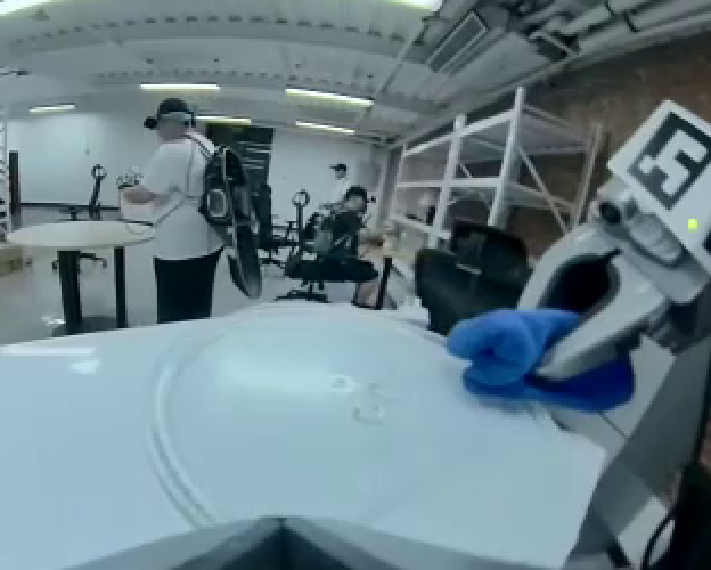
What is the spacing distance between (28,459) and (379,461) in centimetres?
17.0

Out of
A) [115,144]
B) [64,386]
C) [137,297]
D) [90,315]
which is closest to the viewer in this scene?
[64,386]

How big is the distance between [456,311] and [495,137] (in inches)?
77.66

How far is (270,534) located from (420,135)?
19.210 feet

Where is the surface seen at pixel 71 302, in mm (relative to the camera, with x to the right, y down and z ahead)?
(-1716, 40, 1634)

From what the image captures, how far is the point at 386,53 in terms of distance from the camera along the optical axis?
11.252 ft

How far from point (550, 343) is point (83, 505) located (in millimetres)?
277

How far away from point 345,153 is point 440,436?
5606mm

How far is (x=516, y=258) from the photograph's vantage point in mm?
1268

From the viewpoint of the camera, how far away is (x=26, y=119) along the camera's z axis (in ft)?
12.79

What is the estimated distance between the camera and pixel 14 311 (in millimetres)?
1924

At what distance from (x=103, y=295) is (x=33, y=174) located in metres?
3.96

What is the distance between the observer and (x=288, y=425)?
158 mm

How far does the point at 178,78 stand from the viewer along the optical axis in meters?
4.39

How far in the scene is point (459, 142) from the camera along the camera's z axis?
2.90 meters

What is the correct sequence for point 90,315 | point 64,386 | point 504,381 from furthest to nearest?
point 90,315 > point 504,381 > point 64,386

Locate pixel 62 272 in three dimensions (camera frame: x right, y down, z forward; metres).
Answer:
(-1.705, -0.149, 1.566)

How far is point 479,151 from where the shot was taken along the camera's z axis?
129.71 inches

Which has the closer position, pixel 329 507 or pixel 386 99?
pixel 329 507

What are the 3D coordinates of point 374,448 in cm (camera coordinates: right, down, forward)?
(1.2, 7.8, 15.7)

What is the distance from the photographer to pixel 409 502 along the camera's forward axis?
0.448ft

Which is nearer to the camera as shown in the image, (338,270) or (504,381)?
(504,381)

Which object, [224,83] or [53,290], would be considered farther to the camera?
[224,83]
